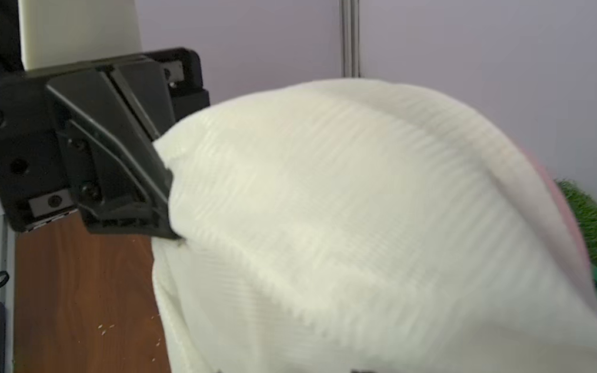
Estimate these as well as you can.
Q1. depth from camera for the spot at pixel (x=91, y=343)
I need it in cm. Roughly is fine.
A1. approx. 49cm

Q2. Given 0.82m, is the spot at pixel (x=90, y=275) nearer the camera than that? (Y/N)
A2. Y

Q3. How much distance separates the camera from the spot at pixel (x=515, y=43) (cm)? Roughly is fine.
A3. approx. 57cm

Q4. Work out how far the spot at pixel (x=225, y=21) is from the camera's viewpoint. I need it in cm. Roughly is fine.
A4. approx. 72cm

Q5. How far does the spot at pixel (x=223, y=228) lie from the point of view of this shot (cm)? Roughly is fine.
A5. approx. 11cm

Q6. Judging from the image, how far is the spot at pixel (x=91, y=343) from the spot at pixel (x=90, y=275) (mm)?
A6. approx. 118mm

